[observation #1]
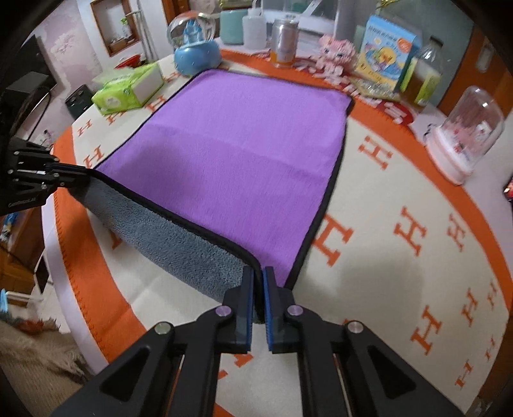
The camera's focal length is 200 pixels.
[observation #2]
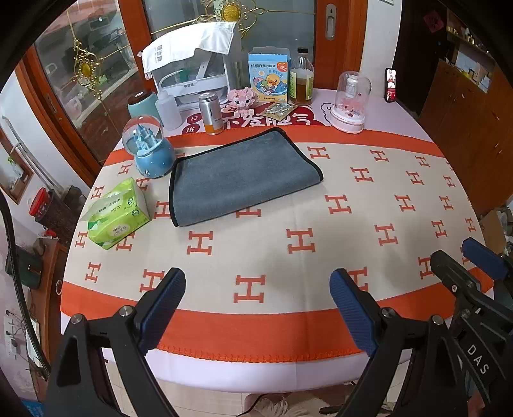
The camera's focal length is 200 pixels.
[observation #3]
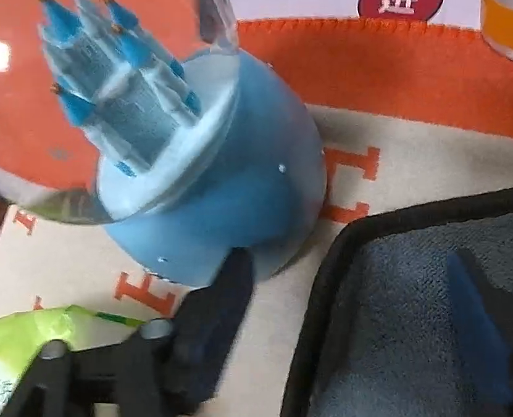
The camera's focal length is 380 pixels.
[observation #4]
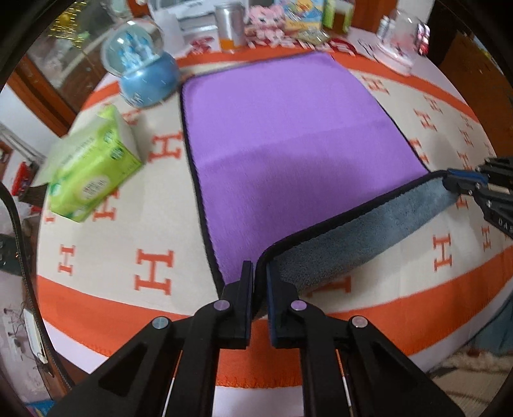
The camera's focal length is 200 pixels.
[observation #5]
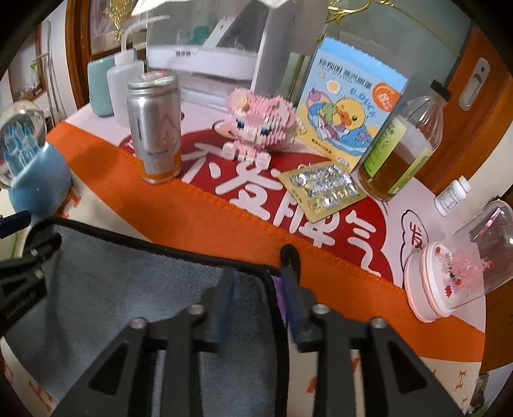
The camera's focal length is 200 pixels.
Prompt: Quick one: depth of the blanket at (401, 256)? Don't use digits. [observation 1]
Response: Seventeen centimetres

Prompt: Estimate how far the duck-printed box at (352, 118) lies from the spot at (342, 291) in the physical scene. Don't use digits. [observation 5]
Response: Twenty-one centimetres

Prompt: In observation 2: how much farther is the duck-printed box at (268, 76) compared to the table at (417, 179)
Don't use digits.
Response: Twelve centimetres

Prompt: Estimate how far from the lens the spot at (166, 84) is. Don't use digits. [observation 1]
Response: Thirty-one centimetres

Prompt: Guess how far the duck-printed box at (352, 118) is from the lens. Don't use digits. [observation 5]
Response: Twenty-one centimetres

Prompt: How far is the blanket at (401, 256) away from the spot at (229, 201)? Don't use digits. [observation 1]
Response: Nineteen centimetres

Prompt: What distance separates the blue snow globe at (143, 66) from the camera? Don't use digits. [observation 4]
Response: Eighteen centimetres

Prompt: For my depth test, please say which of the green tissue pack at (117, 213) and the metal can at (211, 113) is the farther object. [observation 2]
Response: The metal can

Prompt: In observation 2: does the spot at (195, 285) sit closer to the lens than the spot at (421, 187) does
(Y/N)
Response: Y

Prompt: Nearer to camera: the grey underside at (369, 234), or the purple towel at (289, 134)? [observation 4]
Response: The grey underside

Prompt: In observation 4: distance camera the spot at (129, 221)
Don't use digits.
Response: Nineteen centimetres

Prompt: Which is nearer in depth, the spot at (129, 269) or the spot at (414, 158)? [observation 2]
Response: The spot at (129, 269)

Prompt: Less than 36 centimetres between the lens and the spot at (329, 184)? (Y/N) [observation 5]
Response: Y

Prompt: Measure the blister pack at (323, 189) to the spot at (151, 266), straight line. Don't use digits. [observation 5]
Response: Twenty centimetres

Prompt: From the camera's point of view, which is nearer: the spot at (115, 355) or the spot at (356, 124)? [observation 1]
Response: The spot at (115, 355)

